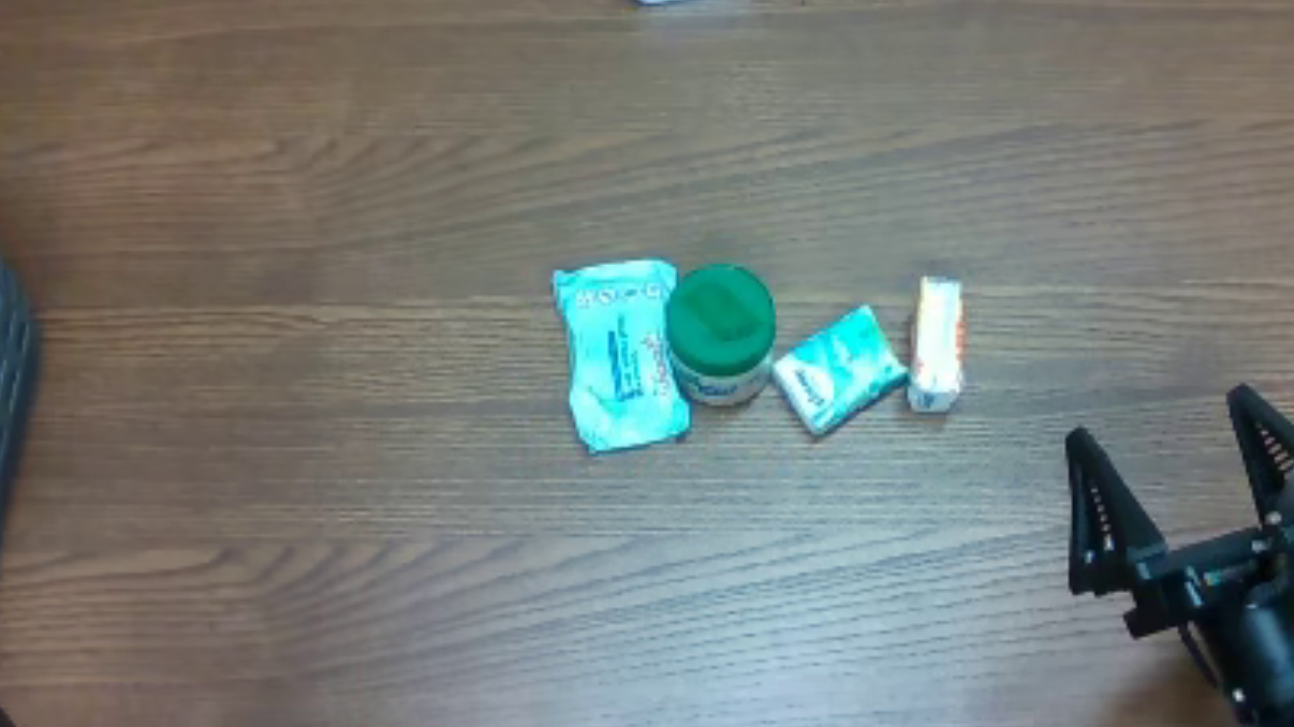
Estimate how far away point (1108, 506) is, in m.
0.693
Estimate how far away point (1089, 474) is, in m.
0.717
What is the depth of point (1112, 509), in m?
0.691
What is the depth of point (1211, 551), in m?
0.679
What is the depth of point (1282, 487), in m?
0.759
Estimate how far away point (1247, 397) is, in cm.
75.2
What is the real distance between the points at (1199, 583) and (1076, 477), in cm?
8.4
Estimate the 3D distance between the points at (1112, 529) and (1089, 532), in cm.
4.1
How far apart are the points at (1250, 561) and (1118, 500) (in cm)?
6.5
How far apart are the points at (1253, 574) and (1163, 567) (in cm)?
4.1
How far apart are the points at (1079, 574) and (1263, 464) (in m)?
0.122
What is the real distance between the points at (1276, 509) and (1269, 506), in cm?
0.5
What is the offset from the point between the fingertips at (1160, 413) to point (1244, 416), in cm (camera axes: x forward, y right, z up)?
1.2, 4.7, -0.2
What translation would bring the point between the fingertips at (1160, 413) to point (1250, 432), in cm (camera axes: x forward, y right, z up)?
1.0, 5.0, -1.1
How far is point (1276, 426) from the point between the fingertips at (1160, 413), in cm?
5.6
